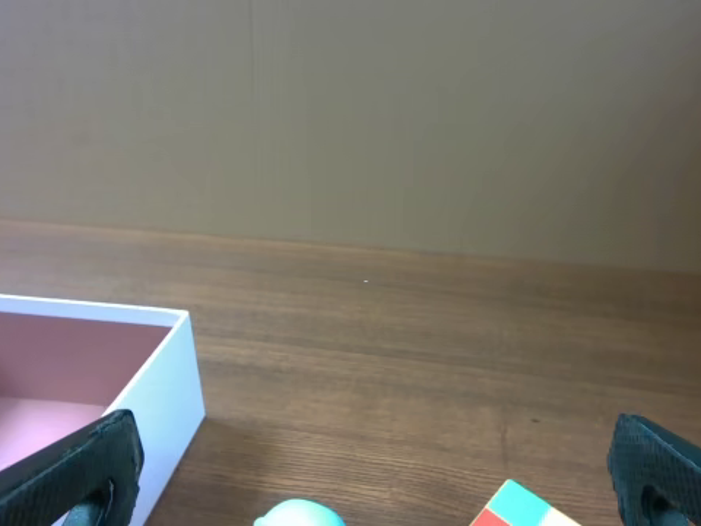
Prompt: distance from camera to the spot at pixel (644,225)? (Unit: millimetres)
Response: Approximately 568 millimetres.

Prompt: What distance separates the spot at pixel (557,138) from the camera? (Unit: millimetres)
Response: Its depth is about 540 millimetres.

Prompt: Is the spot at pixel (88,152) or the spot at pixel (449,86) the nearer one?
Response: Closer: the spot at pixel (449,86)

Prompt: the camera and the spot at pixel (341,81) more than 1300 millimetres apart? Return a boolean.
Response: False

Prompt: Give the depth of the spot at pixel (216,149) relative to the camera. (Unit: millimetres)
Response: Its depth is about 613 millimetres.

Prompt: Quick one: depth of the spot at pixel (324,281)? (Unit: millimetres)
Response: The camera is 549 millimetres from the spot at pixel (324,281).

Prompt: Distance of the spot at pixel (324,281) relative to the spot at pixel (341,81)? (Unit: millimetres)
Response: They're about 233 millimetres apart.

